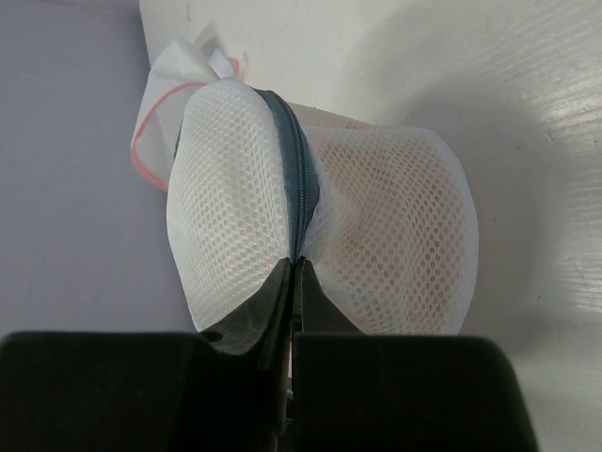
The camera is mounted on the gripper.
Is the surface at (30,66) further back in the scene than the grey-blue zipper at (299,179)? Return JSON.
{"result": true}
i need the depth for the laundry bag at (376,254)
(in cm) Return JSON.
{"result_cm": 15.5}
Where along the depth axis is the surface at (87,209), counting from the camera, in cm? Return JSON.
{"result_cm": 69.6}
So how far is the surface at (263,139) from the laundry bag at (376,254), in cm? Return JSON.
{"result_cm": 6.6}
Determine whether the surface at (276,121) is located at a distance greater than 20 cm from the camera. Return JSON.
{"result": false}
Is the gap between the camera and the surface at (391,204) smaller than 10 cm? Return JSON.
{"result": false}
